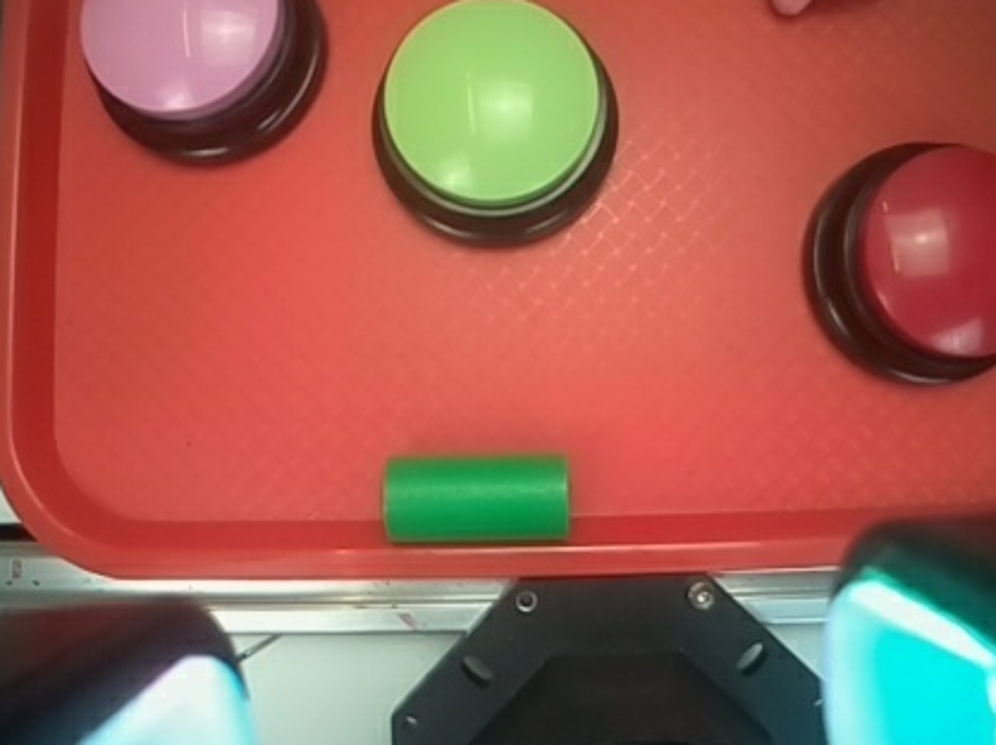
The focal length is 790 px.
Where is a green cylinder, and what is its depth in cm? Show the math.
Pixel: (476, 495)
Opposite edges: (383, 500), (569, 500)
Size in the image = 569 - 383 = 186 px
Actual size ≈ 6.1 cm
Distance = focal length × actual size / size in the image = 790 × 6.1 / 186 = 25.9 cm
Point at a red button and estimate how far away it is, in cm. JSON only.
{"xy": [954, 254], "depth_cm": 25.5}
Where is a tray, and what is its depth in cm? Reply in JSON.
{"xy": [63, 495], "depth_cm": 27.3}
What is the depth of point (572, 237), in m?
0.292
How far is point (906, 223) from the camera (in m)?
0.256
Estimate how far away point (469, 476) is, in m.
0.258
